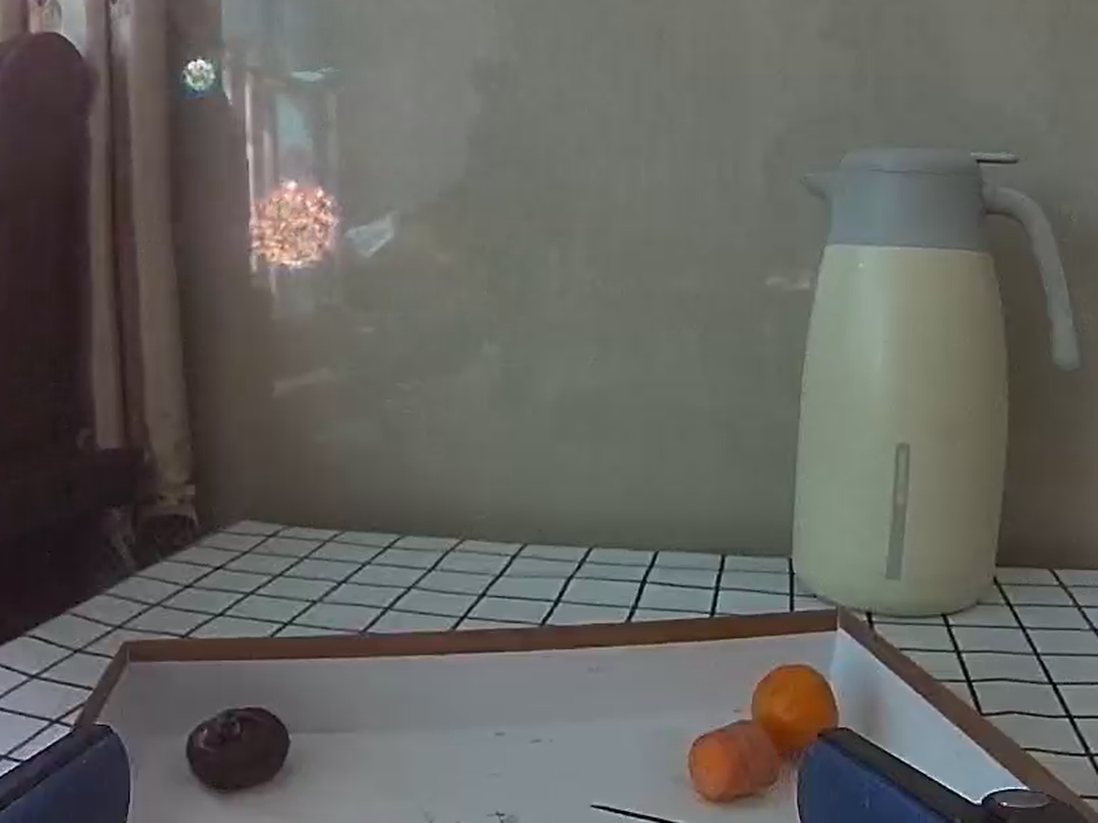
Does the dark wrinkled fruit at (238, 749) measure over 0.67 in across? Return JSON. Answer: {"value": true}
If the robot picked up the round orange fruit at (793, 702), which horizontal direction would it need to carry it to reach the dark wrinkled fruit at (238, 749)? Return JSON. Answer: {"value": "left"}
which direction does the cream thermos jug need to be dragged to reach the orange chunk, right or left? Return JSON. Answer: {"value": "left"}
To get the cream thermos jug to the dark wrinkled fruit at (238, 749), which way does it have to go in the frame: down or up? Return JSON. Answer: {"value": "down"}
